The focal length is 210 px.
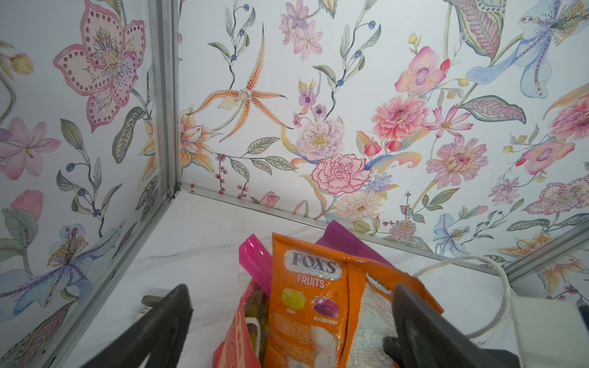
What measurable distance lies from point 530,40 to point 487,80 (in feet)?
0.252

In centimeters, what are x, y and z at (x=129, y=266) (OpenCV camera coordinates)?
(-30.6, 15.3, 39.0)

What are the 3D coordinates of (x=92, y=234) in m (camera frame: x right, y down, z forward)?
(-0.346, 0.089, 0.358)

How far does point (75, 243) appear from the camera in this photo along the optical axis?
32.9cm

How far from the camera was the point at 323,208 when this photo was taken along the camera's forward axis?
0.636 m

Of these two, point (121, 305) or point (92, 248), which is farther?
point (92, 248)

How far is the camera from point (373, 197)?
613mm

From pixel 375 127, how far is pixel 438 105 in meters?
0.138

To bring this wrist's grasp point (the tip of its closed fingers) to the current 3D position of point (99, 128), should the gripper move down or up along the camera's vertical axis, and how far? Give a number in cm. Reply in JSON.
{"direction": "up", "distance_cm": 12.2}

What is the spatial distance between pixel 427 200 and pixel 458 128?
0.218 metres

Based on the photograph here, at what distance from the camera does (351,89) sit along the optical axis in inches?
17.43

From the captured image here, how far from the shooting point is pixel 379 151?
1.735 ft

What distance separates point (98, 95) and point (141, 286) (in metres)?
0.305

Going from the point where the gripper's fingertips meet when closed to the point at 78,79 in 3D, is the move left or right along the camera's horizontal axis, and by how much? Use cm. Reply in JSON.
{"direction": "left", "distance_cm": 27.0}

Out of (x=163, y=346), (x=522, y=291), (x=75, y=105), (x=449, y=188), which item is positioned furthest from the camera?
(x=522, y=291)

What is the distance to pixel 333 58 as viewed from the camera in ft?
1.342

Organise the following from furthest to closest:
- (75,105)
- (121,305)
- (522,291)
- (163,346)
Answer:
1. (522,291)
2. (121,305)
3. (75,105)
4. (163,346)

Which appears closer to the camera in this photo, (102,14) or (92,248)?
(102,14)

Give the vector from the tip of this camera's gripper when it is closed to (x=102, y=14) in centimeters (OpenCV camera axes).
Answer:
(-24.5, -25.1, 17.2)

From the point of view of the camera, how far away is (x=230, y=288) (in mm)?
420

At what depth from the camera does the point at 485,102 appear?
0.452 m

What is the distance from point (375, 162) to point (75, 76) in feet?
1.887

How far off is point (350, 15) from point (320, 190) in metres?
0.382

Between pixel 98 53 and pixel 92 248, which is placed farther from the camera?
pixel 92 248

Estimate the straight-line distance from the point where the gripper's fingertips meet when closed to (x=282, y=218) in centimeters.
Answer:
50.5

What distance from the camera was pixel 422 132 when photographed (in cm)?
49.5

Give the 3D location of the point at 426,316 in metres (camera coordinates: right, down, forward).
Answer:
(0.048, 0.046, 0.073)
